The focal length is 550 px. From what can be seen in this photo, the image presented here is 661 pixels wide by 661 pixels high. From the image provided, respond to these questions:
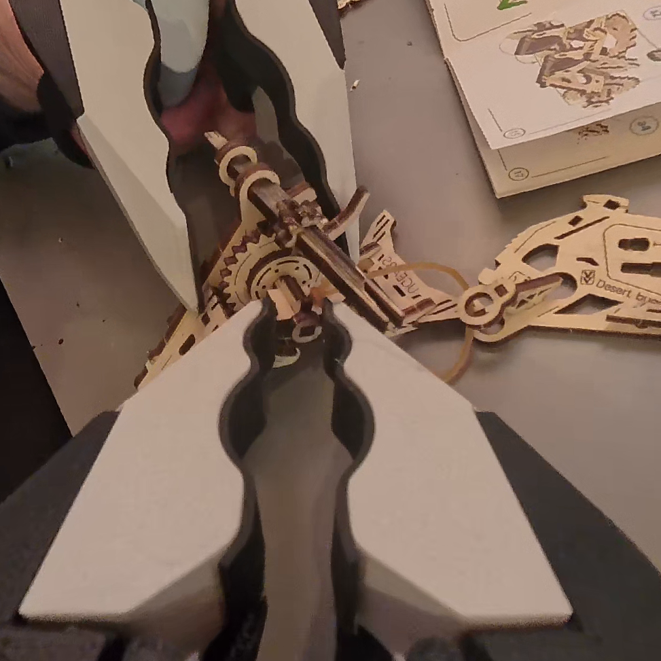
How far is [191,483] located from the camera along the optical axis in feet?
0.256

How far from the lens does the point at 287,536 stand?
0.163 meters

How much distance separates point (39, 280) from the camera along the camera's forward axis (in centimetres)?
26.6

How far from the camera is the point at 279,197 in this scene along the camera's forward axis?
0.152m

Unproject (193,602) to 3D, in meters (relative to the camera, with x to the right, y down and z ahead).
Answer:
(-0.017, 0.033, 0.064)

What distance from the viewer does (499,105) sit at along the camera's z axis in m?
0.197

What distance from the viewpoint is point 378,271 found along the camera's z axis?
186 millimetres

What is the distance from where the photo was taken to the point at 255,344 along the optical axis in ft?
0.384

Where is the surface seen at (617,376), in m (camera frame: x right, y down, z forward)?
(0.078, 0.013, 0.156)

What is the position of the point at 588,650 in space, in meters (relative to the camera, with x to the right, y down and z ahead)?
(0.028, 0.035, 0.060)

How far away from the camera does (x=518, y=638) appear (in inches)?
2.41

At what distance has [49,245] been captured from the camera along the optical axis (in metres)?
0.278
